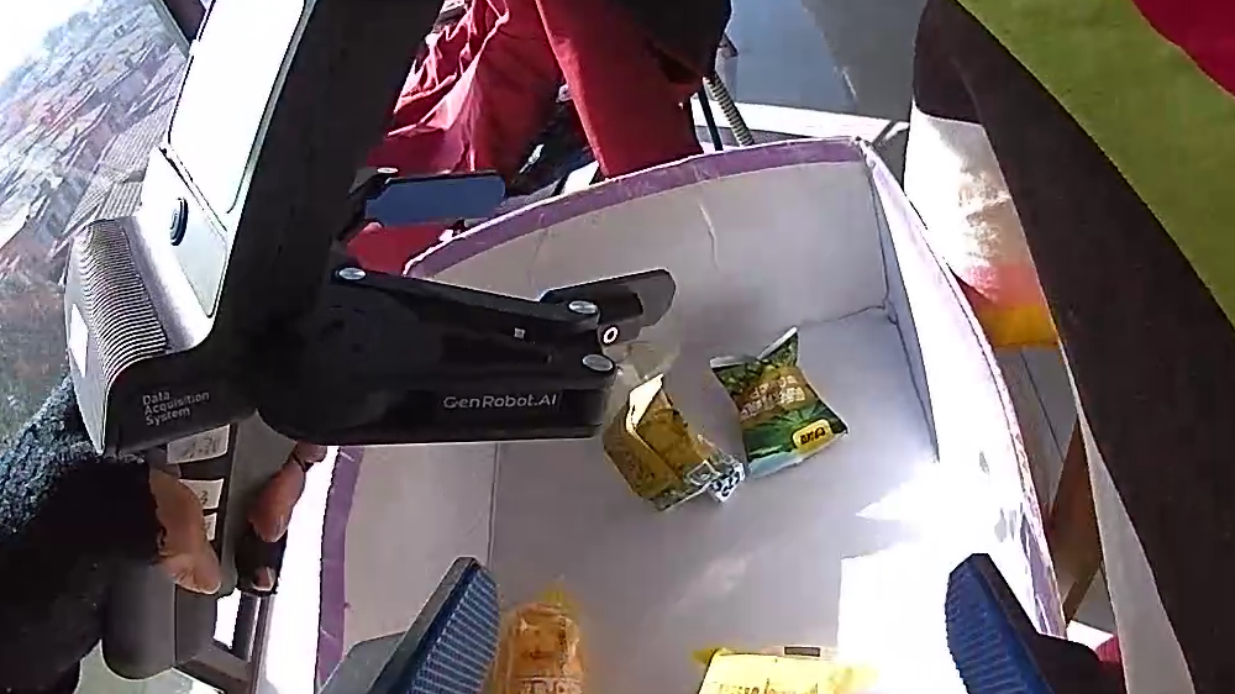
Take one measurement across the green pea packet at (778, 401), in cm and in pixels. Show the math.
Physical size: about 5.8 cm
Edges: (760, 354), (801, 460)
Size in pixels = sqrt((801 - 760)^2 + (460 - 354)^2) = 114 px
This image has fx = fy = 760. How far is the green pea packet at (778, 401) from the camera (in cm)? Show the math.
Distance = focal length * physical size / size in pixels = 760 * 5.8 / 114 = 38.7 cm
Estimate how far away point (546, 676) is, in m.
0.313
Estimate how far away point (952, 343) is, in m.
0.290
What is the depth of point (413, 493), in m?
0.340
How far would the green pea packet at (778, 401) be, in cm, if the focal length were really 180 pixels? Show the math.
Distance = focal length * physical size / size in pixels = 180 * 5.8 / 114 = 9.2 cm
